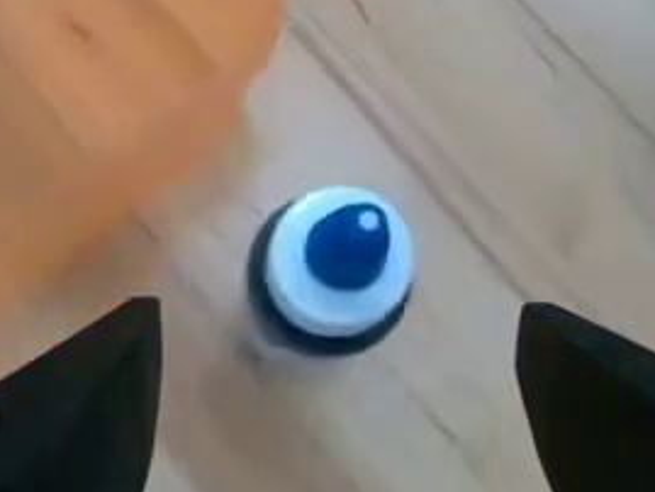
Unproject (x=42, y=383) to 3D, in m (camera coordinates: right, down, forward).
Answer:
(-0.028, 0.014, 0.077)

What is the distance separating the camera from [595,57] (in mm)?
272

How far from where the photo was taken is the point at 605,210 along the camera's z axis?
26.0cm

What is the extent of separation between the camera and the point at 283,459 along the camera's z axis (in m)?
0.23

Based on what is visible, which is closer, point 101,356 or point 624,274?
point 101,356

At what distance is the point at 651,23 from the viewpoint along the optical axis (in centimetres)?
27.8

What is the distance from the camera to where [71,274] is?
0.759 feet

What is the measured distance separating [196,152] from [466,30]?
3.98 inches

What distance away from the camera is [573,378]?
0.09 m

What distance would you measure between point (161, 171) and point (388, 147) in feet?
0.24

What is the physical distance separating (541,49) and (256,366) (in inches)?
5.63

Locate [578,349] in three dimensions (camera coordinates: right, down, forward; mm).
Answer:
(28, 11, 91)

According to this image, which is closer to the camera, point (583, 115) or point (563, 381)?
point (563, 381)

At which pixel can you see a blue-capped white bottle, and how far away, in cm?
(334, 266), 14.5 cm

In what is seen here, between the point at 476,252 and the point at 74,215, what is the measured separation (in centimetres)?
12.5

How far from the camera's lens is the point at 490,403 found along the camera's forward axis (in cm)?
24.1

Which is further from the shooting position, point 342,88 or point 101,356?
point 342,88

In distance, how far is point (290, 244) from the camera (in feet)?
0.49
